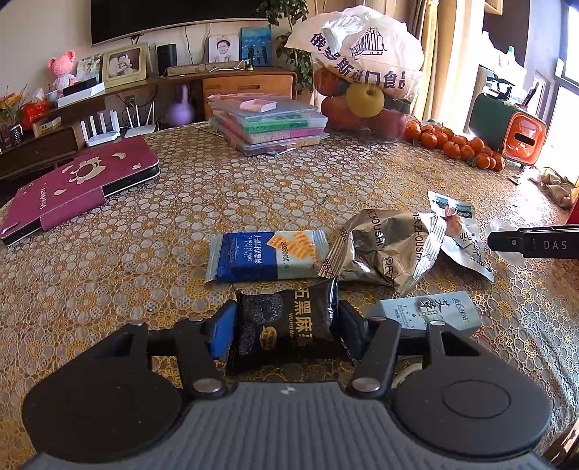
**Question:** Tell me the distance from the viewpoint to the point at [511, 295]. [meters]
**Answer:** Depth: 0.189 m.

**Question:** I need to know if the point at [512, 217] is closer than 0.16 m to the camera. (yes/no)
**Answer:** No

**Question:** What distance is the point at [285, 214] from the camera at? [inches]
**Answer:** It's about 10.4 in away.

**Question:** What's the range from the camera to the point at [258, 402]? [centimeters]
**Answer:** About 5.4 cm.

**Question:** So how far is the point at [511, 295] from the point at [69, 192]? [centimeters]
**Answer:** Around 50.9 cm, point to point.

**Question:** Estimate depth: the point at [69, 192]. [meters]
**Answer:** Estimated at 0.257 m.

